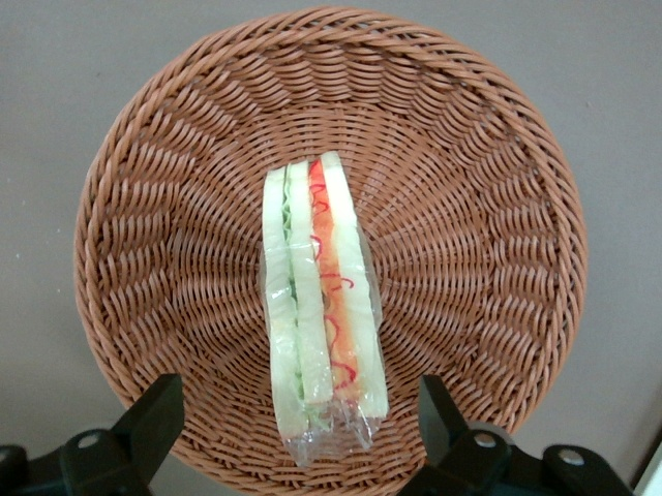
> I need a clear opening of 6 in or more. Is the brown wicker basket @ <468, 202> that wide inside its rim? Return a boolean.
true
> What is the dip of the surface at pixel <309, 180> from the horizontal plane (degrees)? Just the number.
45
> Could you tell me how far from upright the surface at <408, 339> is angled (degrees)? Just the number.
88
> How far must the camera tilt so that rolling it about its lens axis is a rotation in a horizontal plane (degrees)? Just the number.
9
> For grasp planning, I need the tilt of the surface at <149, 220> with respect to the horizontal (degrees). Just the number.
62
